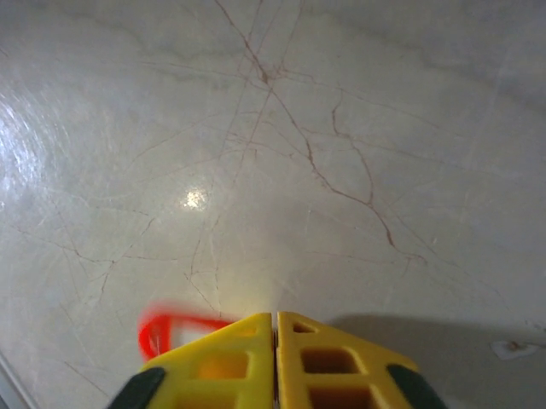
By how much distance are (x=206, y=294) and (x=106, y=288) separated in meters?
0.037

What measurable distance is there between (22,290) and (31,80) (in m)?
0.076

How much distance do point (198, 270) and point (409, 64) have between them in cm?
7.6

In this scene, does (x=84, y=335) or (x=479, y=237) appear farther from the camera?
(x=84, y=335)

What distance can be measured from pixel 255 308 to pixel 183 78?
0.066 m

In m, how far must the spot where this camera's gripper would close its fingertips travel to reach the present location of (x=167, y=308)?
0.036

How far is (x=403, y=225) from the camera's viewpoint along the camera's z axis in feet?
0.262

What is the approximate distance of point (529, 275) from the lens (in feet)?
0.243

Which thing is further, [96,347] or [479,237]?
[96,347]

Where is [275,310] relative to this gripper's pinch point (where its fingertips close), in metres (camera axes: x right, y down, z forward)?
(0.000, -0.005, 0.002)

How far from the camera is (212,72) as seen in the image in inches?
3.36

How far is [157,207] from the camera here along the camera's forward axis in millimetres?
99

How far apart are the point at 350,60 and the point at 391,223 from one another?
0.128ft

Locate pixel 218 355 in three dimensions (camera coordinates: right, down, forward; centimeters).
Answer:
(-1.1, 3.3, 7.2)

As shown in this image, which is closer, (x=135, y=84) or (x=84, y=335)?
(x=135, y=84)

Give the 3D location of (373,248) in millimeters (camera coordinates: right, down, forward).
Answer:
(26, 11, 83)

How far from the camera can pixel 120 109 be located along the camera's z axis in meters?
0.095

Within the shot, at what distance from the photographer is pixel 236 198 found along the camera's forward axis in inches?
3.57

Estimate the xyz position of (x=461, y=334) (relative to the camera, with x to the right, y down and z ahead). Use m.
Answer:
(0.047, 0.032, 0.081)

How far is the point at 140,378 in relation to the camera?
0.201ft

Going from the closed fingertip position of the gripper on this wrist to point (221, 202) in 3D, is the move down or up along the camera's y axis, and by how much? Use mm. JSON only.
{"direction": "up", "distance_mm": 36}

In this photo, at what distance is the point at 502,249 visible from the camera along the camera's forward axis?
7.5 centimetres

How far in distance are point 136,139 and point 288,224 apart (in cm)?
5.0

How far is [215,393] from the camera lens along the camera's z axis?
0.195 ft

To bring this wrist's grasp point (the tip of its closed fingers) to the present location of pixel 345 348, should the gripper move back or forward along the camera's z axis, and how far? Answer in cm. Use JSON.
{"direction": "back", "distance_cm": 2.2}
